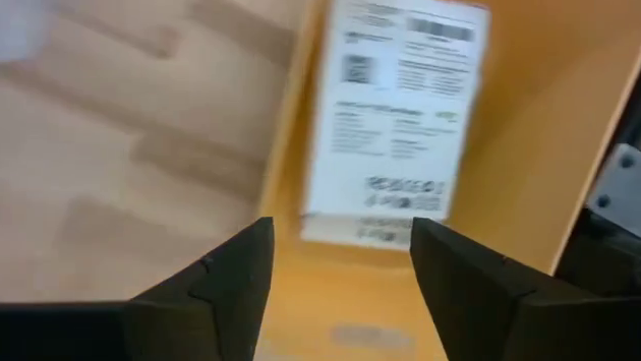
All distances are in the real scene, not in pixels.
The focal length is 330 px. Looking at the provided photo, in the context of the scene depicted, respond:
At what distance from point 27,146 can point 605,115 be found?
0.915 feet

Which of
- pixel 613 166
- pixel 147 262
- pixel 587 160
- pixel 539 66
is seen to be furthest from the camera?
pixel 613 166

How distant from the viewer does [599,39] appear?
0.495ft

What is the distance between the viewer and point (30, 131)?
0.554 ft

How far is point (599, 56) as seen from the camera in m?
0.150

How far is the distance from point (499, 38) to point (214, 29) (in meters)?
0.163

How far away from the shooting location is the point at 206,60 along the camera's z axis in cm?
17.8

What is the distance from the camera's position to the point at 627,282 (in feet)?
0.623

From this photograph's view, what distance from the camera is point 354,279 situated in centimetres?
22.7

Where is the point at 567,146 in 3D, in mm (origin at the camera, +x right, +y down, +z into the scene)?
(116, -16, 155)

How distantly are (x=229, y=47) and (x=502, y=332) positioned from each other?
0.175 metres

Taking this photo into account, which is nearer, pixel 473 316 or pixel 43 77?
pixel 473 316

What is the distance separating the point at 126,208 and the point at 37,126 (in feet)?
0.197

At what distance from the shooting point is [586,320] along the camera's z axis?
48 millimetres

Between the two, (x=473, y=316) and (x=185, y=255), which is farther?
(x=185, y=255)

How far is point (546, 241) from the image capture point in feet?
0.515

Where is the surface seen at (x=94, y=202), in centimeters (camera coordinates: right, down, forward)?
(-12.7, 1.3, 18.3)
